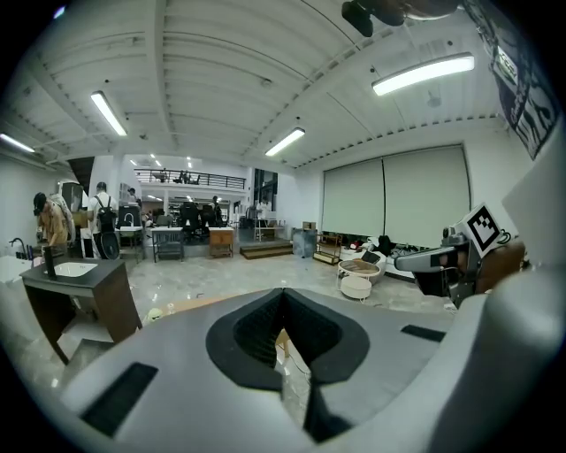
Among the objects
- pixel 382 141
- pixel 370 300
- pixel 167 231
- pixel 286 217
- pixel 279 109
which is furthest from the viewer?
pixel 286 217

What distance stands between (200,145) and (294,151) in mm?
2486

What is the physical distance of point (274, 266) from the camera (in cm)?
291.2

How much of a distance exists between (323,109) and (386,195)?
7.173 feet

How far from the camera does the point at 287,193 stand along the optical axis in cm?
500.9

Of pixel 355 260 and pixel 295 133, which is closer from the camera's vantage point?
pixel 295 133

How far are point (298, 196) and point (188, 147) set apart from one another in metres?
3.634

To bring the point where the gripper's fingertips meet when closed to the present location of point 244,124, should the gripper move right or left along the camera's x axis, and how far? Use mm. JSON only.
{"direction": "left", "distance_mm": 705}

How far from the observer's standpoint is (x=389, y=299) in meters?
1.470

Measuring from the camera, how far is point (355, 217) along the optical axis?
3.098 meters

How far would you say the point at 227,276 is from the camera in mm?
2264

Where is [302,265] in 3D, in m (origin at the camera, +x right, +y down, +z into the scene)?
(0.496, 0.949, 2.997)

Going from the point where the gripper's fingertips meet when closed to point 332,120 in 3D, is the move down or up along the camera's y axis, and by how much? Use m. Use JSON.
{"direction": "up", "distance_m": 1.926}

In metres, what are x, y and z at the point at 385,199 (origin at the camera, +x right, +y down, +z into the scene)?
(2.307, -0.568, 2.473)

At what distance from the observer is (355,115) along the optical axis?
1683mm

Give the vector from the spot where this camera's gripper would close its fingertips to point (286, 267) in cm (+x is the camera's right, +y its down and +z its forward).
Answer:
(13.2, 89.2, 276.2)

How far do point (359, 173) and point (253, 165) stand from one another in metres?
2.971

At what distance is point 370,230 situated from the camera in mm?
2778

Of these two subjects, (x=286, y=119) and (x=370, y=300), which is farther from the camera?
(x=286, y=119)

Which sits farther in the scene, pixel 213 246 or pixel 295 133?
pixel 213 246

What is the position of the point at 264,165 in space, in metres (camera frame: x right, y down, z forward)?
(-0.497, -1.872, 3.974)

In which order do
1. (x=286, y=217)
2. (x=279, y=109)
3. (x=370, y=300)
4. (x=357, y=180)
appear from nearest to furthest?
(x=370, y=300) < (x=279, y=109) < (x=357, y=180) < (x=286, y=217)

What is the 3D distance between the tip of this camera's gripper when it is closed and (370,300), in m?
2.162

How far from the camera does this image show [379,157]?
243.3 cm

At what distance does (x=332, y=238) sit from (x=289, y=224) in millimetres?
1897

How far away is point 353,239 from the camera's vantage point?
3287 mm

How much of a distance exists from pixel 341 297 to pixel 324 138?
3083mm
